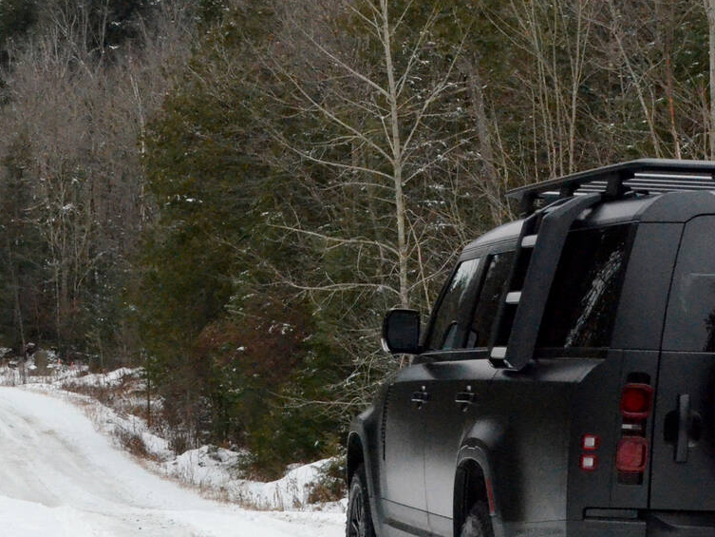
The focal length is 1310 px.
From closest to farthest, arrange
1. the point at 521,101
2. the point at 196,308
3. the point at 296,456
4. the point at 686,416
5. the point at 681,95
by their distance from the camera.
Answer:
the point at 686,416 → the point at 681,95 → the point at 521,101 → the point at 296,456 → the point at 196,308

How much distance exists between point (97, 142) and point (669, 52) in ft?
167

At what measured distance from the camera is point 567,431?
17.2ft

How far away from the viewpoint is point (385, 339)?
805 cm

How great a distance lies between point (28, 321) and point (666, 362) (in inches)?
2529

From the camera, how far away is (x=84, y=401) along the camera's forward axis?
4950 centimetres

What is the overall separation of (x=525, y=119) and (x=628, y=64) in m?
4.26

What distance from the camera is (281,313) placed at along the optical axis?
30040 mm

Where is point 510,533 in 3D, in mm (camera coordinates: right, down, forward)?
(672, 1165, 5716)

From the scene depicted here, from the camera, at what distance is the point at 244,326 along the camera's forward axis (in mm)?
31051

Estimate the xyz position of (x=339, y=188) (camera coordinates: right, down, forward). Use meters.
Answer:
(-0.34, -1.50, 25.03)

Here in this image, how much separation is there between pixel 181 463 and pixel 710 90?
67.4 feet

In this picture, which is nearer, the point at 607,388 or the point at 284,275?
the point at 607,388

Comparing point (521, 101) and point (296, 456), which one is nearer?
point (521, 101)

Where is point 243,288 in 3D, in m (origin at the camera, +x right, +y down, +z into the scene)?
(-2.67, 0.48, 30.81)

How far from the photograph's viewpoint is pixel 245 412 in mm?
31560

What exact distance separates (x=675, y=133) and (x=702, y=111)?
62.0 inches

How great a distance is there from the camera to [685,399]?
16.7 feet

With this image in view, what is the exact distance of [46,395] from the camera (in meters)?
51.2

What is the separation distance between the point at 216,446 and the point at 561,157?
16567 millimetres

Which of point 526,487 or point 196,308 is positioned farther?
point 196,308

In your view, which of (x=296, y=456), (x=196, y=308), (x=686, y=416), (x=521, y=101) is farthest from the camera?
(x=196, y=308)

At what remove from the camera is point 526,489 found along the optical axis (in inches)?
220
